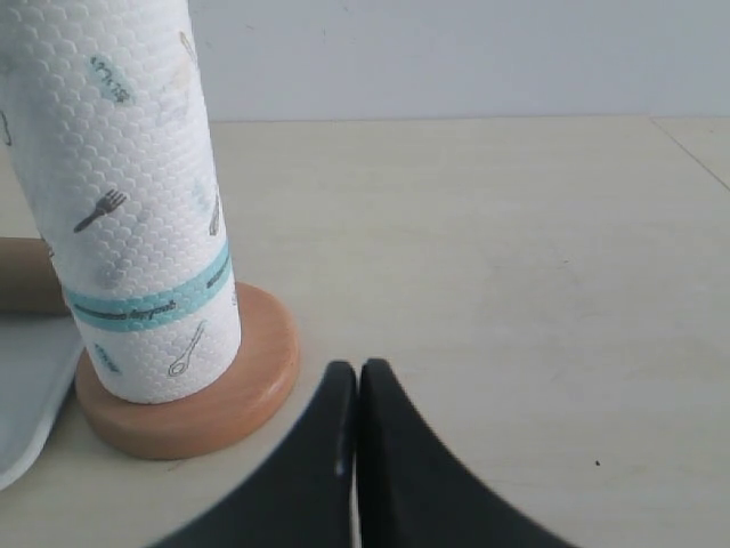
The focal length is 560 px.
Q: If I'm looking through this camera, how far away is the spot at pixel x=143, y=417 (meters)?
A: approx. 0.294 m
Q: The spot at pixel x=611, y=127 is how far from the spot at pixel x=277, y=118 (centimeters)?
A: approx. 38.3 cm
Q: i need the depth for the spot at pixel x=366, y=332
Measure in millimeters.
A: approx. 373 mm
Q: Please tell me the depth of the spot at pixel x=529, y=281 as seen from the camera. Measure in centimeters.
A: approx. 41.6 cm
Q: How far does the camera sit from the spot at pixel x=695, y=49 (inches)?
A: approx. 24.5 in
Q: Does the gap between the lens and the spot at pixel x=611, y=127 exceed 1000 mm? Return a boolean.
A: false
